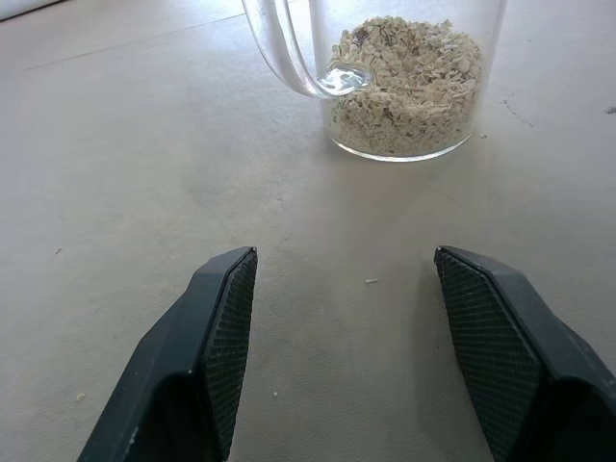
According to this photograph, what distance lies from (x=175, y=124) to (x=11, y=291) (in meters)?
0.091

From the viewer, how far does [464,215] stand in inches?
4.84

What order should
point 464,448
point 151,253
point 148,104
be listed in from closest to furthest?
1. point 464,448
2. point 151,253
3. point 148,104

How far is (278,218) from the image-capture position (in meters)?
0.129

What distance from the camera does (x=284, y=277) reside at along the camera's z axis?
0.370 feet

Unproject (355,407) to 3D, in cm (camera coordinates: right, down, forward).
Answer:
(0.9, 4.1, 8.7)

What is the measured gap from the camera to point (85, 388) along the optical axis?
0.319 feet

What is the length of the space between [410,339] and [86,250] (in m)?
0.107

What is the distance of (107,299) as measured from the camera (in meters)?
0.114

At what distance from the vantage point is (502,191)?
12.8cm

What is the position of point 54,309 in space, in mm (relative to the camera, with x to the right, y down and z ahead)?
(-78, 24, 113)

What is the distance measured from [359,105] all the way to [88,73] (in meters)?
0.168

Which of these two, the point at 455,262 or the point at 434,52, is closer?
the point at 455,262

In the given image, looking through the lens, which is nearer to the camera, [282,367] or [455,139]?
[282,367]

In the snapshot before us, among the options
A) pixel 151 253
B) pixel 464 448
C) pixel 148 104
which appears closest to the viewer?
pixel 464 448

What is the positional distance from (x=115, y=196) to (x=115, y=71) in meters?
0.107

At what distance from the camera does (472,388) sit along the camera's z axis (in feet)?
0.268

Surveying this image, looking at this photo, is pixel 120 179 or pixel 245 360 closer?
pixel 245 360

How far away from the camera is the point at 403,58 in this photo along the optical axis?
12.8cm

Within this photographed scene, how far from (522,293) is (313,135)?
0.107 meters

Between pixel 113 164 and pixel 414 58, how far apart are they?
0.123m

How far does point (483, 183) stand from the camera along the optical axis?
132mm

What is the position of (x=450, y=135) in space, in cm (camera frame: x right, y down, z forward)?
(4.8, -3.3, 13.7)
